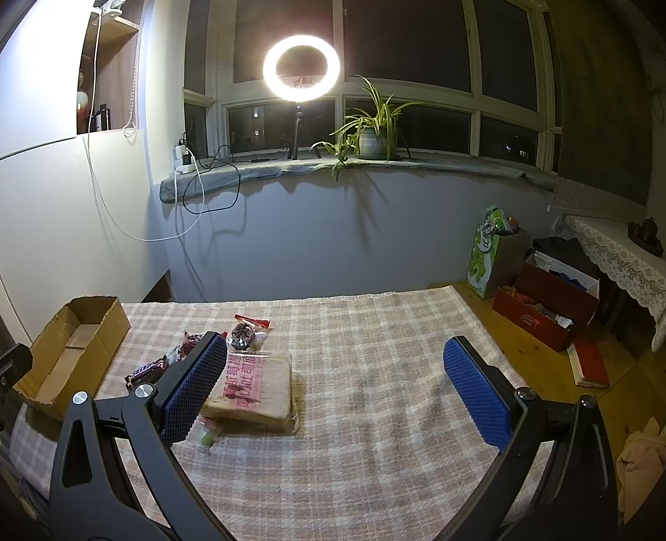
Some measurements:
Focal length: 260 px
Input: depth of the point at (x=241, y=465)
A rough figure will do.
Output: 202 mm.
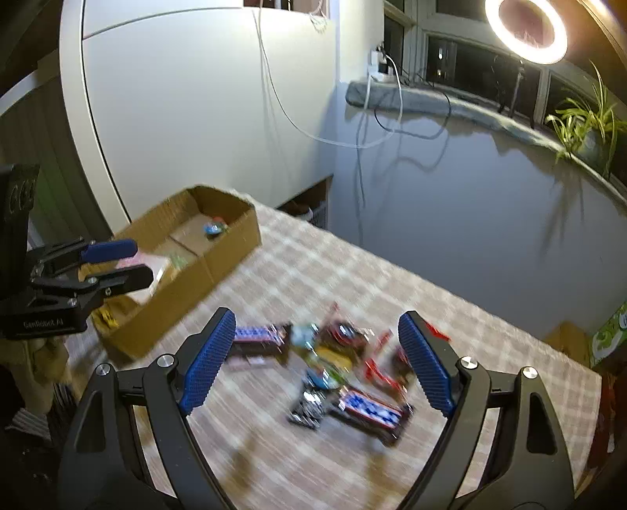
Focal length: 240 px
Input: depth of the point at (x=368, y=331)
A rough figure will do.
Output: 250 mm.
